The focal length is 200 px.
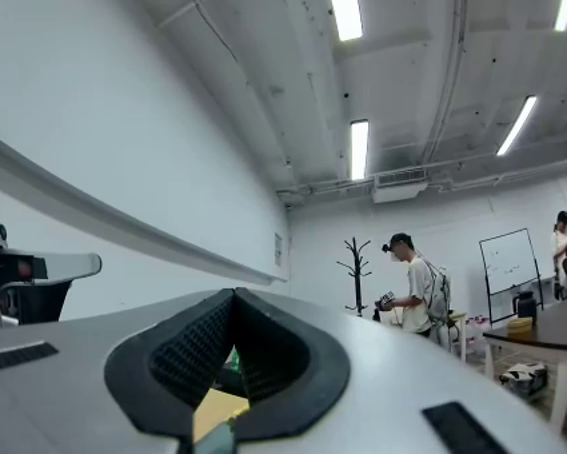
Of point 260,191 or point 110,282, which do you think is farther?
point 260,191

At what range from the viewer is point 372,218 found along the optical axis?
13.858 ft

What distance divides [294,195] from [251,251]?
79.28 inches

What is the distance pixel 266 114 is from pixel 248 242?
162.2 centimetres

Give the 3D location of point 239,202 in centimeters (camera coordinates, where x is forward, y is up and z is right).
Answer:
(241.0, 29.6, -53.1)

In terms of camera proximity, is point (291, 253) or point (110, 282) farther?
point (291, 253)

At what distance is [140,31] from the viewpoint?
0.881m

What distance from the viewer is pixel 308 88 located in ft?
7.140

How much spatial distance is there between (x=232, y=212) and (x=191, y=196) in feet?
2.345

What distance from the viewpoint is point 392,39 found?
1.642 m

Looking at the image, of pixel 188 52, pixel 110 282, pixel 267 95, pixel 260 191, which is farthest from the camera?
pixel 260 191

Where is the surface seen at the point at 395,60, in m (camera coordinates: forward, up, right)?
(1.897, 1.893, 1.493)

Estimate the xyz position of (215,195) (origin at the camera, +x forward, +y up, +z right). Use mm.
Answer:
(1903, 303, -669)

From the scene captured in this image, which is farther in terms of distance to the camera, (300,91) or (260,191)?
(260,191)

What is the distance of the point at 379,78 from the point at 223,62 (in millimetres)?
1958

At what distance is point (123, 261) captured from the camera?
40.32 inches

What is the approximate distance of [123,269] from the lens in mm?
1019

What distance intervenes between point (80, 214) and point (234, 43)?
2.122m

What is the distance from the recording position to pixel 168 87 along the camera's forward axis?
126.0 centimetres

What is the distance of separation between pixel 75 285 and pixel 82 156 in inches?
27.44

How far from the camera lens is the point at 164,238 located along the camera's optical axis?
1383mm

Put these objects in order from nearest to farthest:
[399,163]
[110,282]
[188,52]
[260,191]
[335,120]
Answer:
[110,282], [188,52], [335,120], [260,191], [399,163]

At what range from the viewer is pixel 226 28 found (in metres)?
1.357
